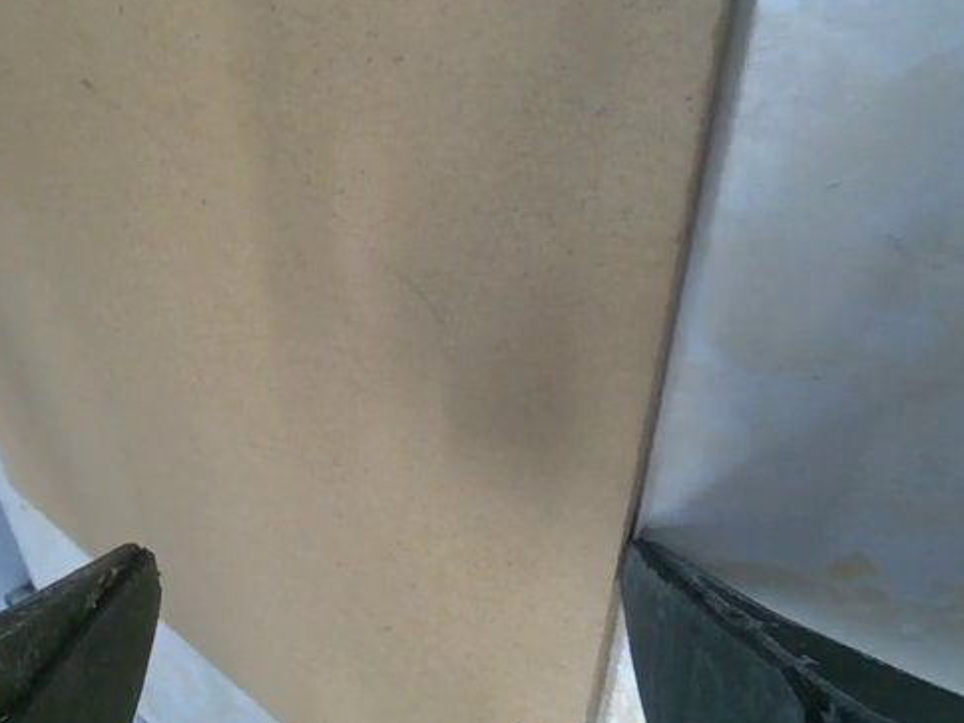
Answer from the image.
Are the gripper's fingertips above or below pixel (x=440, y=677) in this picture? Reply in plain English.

The gripper's fingertips appear above pixel (x=440, y=677) in the picture.

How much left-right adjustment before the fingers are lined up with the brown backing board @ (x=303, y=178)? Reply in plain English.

Something like 16 millimetres left.

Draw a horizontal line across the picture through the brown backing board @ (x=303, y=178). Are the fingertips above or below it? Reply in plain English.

The fingertips appear below the brown backing board @ (x=303, y=178) in the picture.

